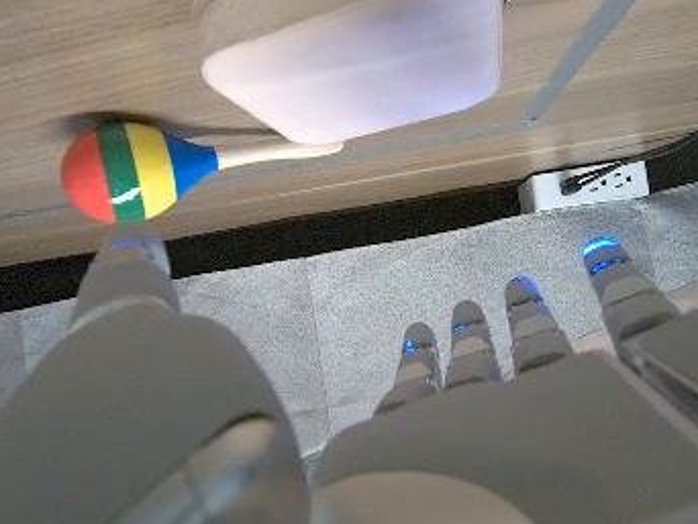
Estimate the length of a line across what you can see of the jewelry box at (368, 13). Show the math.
Real size ≈ 9.6 cm
Opposite edges: (192, 13), (503, 13)
Apparent size = 503 − 192 = 311 px
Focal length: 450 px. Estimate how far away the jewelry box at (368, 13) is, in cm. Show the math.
Depth = focal length × real size ÷ apparent size = 450 × 9.6 ÷ 311 = 13.9 cm
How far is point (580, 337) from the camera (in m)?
0.579
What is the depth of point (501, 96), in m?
0.328
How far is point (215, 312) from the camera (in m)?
0.638
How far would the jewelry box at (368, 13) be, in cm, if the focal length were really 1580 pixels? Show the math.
Depth = focal length × real size ÷ apparent size = 1580 × 9.6 ÷ 311 = 48.8 cm
